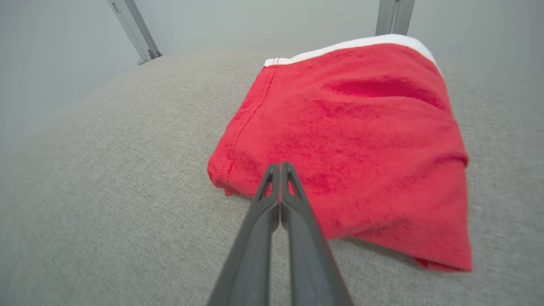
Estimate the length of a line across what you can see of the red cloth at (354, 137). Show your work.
Real span: about 16.1 cm
Endpoints: (242, 104), (464, 171)
Apparent span = sqrt((464 - 242)^2 + (171 - 104)^2) = 232 px
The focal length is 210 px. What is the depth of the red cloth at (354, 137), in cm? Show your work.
Depth = focal length * real span / apparent span = 210 * 16.1 / 232 = 14.6 cm
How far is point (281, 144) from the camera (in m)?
0.140
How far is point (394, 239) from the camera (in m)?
0.103
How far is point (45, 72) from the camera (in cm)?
66.8
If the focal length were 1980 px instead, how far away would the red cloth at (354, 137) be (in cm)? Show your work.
Depth = focal length * real span / apparent span = 1980 * 16.1 / 232 = 137.4 cm
